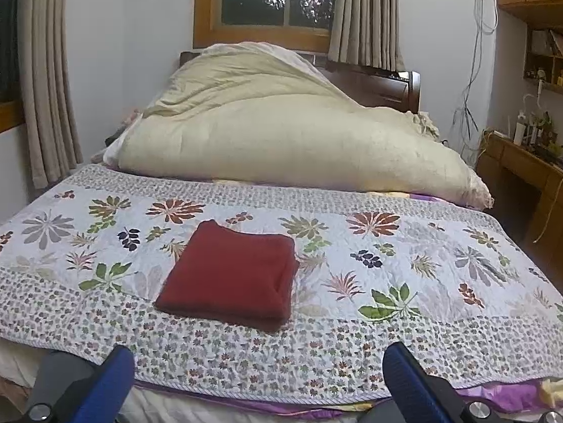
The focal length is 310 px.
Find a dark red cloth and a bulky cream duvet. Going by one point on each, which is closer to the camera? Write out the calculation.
Dark red cloth: at (231, 276), depth ≈ 57.3 cm
Bulky cream duvet: at (284, 135), depth ≈ 101.6 cm
Comparison: 57.3 < 101.6
Closer: dark red cloth
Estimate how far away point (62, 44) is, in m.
1.082
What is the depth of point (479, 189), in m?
1.025
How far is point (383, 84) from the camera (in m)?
1.885
